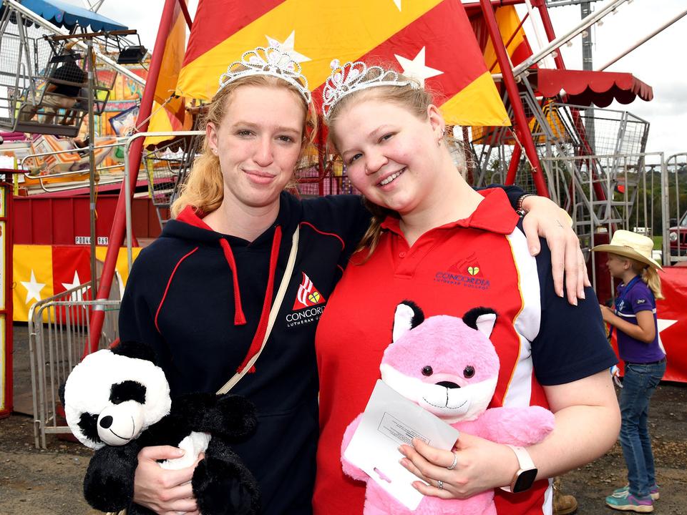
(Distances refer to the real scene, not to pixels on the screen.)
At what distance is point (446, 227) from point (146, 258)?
34.4 inches

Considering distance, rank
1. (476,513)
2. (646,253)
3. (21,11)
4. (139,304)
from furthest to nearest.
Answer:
(21,11)
(646,253)
(139,304)
(476,513)

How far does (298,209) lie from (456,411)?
0.96 m

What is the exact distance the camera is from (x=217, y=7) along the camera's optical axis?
5.66 meters

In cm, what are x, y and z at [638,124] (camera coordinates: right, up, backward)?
(359, 163, -816)

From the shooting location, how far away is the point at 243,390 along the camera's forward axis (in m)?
1.90

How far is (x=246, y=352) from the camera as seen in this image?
1.91 m

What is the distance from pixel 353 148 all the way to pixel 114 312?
4.75 m

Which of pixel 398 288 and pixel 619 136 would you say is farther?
pixel 619 136

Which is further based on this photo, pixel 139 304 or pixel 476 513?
pixel 139 304

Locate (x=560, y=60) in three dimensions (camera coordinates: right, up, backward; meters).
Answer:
(3.11, 2.83, -9.57)

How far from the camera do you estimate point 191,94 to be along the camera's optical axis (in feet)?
18.3

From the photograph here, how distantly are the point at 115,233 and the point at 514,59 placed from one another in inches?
261

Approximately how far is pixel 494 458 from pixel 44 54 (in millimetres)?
8621

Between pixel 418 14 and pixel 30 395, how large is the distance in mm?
5718

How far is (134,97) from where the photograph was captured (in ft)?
67.6

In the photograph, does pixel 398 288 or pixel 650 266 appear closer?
pixel 398 288

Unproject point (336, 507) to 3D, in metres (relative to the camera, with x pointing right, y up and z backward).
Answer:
(-0.02, -0.68, -1.79)

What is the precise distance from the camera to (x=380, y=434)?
1.54 m

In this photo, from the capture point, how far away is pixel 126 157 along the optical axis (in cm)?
570

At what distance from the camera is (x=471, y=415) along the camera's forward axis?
60.1 inches

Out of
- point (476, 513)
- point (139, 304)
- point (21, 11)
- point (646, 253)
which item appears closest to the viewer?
point (476, 513)

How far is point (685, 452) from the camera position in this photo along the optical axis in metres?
5.42
